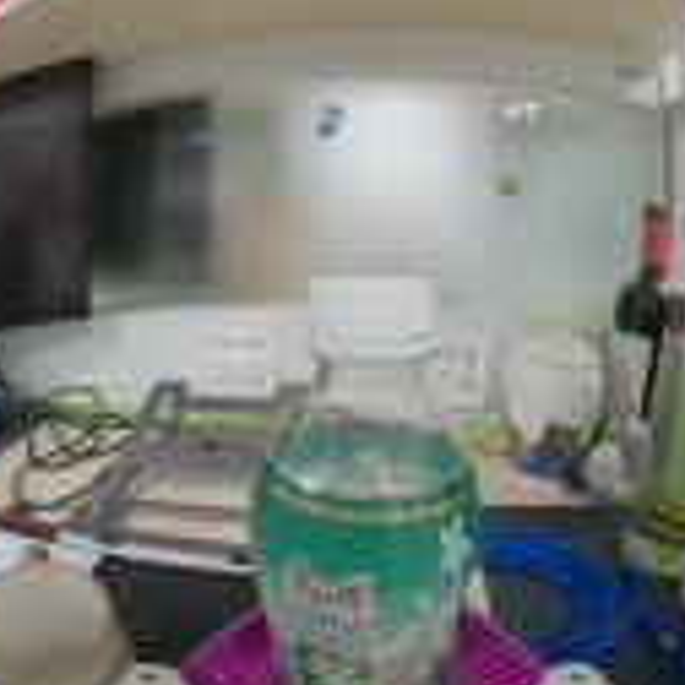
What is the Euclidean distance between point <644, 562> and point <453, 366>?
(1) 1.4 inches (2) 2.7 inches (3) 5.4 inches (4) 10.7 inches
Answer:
(4)
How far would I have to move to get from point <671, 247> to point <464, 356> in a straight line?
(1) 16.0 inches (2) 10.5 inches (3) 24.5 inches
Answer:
(2)
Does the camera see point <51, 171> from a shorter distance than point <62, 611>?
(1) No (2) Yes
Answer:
(1)
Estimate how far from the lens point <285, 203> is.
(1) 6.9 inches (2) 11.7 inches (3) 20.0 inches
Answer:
(3)
